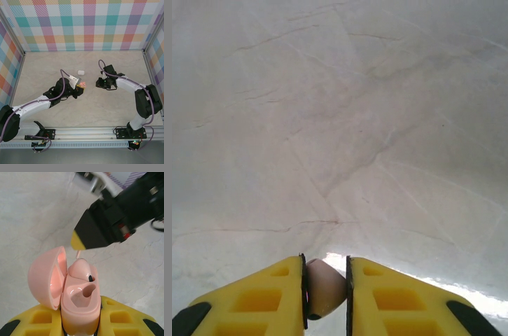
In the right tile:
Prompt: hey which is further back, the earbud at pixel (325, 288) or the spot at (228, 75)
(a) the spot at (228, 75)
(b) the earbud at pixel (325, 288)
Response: (a) the spot at (228, 75)

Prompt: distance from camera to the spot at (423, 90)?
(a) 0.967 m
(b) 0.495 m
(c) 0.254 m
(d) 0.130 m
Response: (d) 0.130 m

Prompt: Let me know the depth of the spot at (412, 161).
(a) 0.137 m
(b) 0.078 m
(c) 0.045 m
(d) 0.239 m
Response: (a) 0.137 m

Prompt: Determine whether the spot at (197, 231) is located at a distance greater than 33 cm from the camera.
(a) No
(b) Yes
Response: (a) No

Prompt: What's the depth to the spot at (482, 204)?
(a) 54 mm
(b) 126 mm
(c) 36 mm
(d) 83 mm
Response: (b) 126 mm

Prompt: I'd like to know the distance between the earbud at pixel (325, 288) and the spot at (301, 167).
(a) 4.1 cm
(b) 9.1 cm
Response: (b) 9.1 cm

